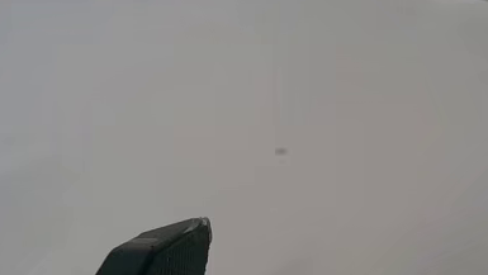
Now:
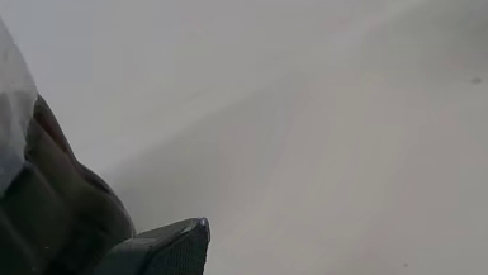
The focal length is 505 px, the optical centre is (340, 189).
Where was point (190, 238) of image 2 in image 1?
on the gripper
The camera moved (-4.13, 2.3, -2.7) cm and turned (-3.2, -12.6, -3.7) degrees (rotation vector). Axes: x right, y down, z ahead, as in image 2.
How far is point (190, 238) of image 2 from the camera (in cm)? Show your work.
Same point in image 1: it moves with the camera, so can't triangulate
Estimated depth ≈ 9.3 cm
